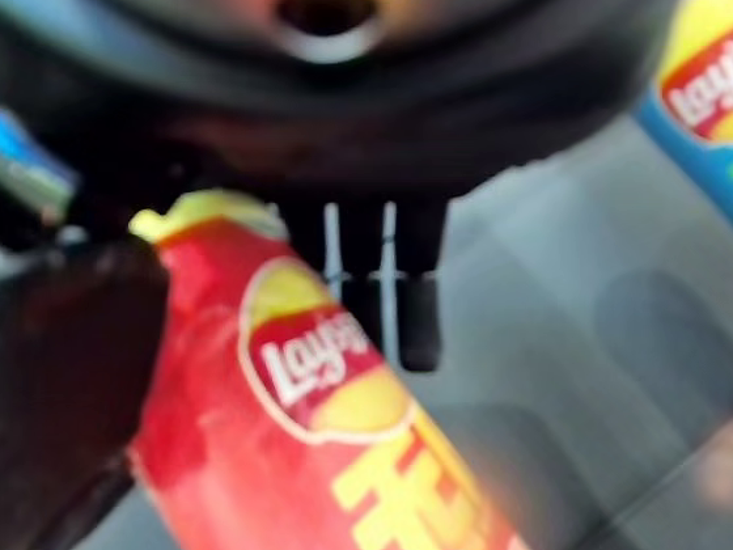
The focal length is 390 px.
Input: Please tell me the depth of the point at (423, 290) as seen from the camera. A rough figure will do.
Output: 14 centimetres.
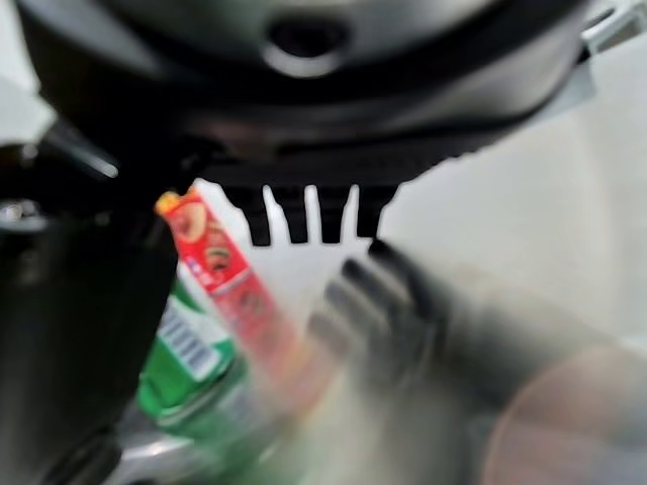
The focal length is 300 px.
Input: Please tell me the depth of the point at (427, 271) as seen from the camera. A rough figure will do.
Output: 15 centimetres.
